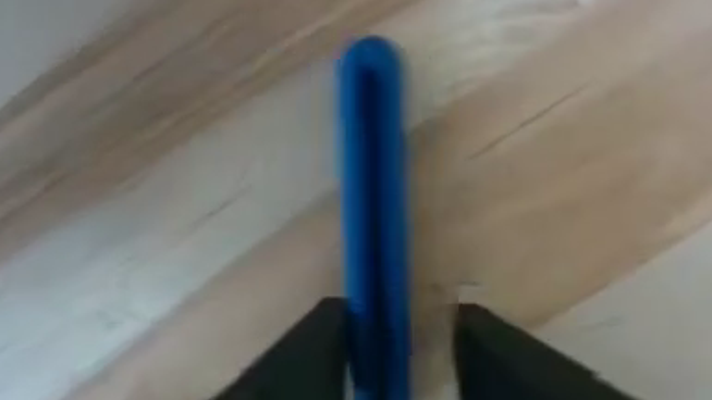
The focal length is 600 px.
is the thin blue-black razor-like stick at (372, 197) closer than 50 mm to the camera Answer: no
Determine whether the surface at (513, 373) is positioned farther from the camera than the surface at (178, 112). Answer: no
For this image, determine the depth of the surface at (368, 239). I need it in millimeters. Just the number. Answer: 102
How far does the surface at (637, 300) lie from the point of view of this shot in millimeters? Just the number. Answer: 120
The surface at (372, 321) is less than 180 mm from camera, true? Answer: yes
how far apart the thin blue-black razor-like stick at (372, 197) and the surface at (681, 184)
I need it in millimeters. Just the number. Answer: 60
